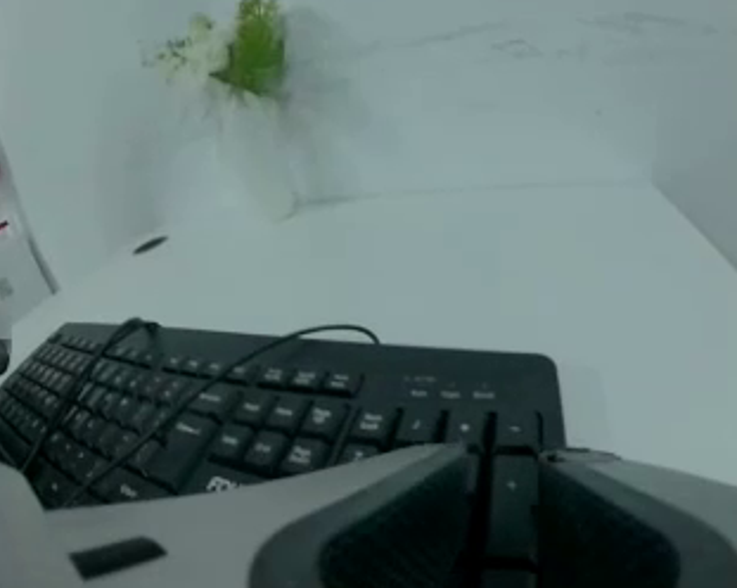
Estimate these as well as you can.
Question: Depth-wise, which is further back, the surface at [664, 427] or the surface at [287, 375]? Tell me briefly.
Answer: The surface at [287, 375] sits farther back.

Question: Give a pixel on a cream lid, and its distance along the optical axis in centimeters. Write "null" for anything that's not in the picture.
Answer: null

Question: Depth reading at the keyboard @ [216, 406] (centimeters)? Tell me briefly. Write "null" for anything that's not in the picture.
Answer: Somewhere near 17.0 centimeters.

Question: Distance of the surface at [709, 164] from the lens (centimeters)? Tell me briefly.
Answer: Looks like 30.1 centimeters.

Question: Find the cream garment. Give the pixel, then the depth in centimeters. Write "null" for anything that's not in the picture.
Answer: null

